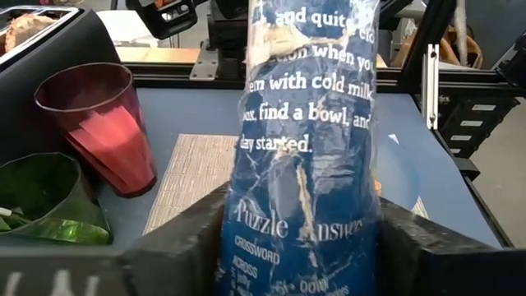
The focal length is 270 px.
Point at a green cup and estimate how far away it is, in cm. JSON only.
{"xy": [57, 215], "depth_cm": 21.7}
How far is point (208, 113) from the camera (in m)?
0.477
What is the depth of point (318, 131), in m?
0.072
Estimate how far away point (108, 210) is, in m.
0.338
